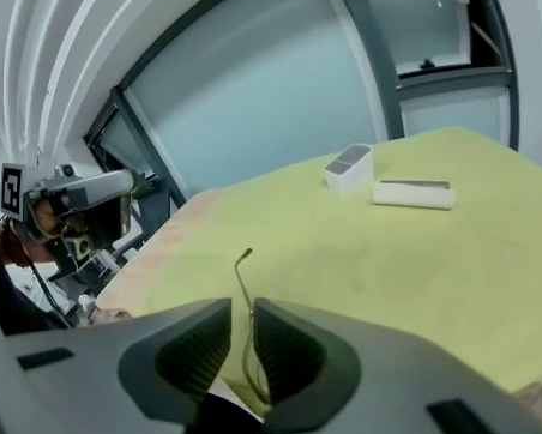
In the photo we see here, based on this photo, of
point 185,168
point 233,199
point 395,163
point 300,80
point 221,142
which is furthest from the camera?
point 185,168

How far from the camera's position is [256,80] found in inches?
35.51

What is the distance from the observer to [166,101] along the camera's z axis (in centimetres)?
104.5

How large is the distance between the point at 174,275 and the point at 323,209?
17.02 inches

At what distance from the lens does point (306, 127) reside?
1028 millimetres

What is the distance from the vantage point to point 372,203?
402 millimetres

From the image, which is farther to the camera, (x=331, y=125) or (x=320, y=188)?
(x=331, y=125)

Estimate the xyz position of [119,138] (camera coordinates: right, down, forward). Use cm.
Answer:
(-153.1, -81.1, 134.4)

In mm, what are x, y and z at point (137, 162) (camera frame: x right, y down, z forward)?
(-1475, -610, 1609)

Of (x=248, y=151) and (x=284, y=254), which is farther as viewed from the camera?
(x=248, y=151)

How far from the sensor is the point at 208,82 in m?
0.934

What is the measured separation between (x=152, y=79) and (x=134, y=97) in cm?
26.5

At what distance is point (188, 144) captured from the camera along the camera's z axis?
4.099 feet

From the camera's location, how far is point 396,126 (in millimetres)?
805

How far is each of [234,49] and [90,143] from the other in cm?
184.6

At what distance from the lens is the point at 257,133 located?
1108 millimetres

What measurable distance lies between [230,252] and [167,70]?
135.0cm

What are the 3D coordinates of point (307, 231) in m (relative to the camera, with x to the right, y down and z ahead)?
(0.082, 0.034, 0.408)

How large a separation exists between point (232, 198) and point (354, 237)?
1.786 ft

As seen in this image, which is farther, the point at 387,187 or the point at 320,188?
the point at 320,188

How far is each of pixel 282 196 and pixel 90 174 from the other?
2.137 m

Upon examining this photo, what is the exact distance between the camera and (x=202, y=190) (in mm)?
1508

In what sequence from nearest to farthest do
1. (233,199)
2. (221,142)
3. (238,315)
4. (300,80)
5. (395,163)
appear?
(238,315) → (395,163) → (233,199) → (300,80) → (221,142)
